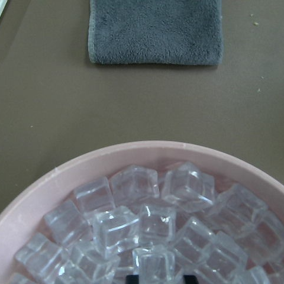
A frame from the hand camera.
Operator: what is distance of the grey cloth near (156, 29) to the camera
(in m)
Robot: 0.255m.
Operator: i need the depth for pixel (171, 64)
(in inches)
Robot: 10.2in.
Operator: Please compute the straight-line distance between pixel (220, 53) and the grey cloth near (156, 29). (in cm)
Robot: 6.3cm.
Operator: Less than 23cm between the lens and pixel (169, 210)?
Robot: Yes.
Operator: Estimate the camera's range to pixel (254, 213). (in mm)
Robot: 159mm.
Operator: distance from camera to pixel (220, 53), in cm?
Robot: 24.7cm.
